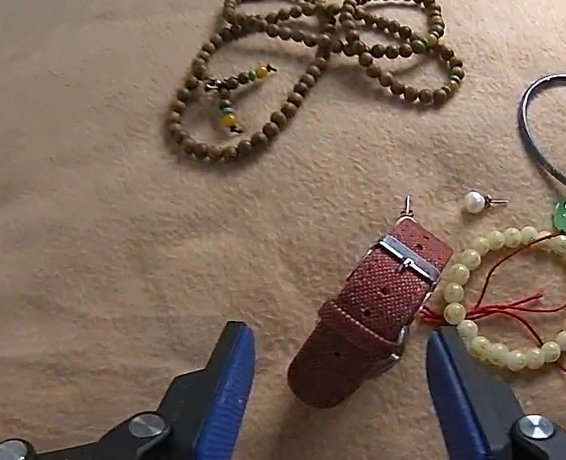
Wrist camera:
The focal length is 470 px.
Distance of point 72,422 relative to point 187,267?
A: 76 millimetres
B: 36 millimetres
A
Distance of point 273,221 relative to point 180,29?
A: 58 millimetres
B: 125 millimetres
B
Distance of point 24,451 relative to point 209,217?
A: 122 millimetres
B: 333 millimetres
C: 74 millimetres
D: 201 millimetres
A
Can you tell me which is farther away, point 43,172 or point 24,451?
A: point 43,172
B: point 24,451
A
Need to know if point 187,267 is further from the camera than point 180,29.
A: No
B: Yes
A
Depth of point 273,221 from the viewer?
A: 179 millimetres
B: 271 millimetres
A
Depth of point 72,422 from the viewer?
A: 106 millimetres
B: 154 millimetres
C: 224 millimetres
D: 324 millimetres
B
